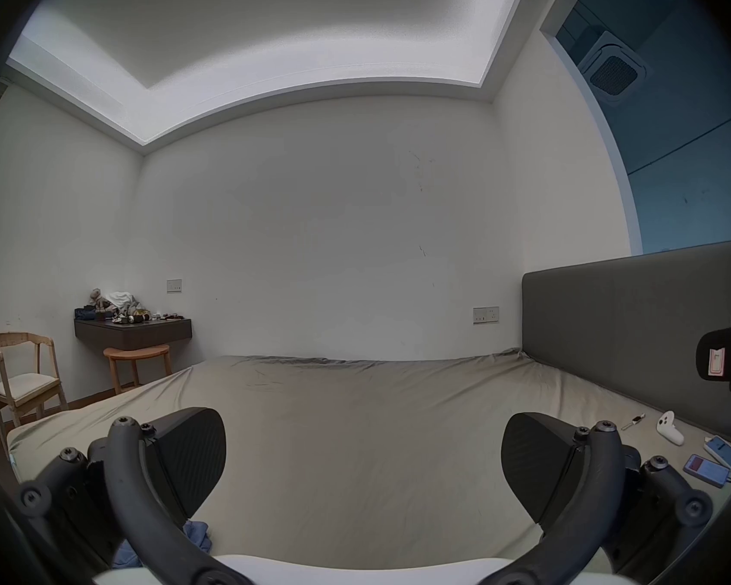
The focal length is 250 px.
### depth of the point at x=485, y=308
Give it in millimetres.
Maybe 1396 mm.

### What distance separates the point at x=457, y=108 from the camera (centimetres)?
That's 141.2 cm.

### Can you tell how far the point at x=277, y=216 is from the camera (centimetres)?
Looks like 147.5 cm.

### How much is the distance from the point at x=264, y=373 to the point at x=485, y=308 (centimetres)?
About 132.6 cm apart.

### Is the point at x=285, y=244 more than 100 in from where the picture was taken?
nope

